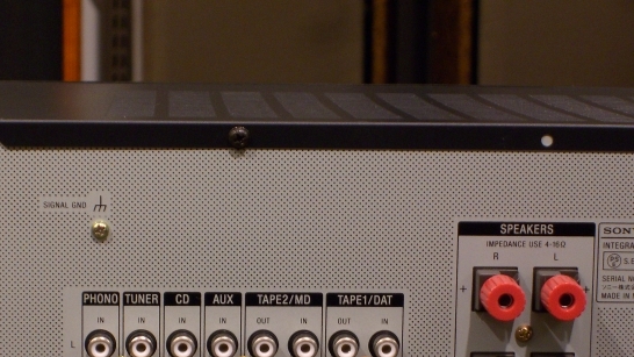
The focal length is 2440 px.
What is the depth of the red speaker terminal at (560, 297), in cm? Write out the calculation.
Endpoints: (533, 297), (586, 297)
Real span ≈ 1.8 cm
Apparent span = 586 - 533 = 53 px
Distance = focal length × real span / apparent span = 2440 × 1.8 / 53 = 82.9 cm
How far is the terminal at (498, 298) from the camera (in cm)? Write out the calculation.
Endpoints: (501, 267), (501, 321)
Real span ≈ 1.9 cm
Apparent span = 321 - 267 = 54 px
Distance = focal length × real span / apparent span = 2440 × 1.9 / 54 = 85.9 cm
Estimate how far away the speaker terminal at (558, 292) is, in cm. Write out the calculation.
Endpoints: (532, 297), (586, 297)
Real span ≈ 1.9 cm
Apparent span = 586 - 532 = 54 px
Distance = focal length × real span / apparent span = 2440 × 1.9 / 54 = 85.9 cm
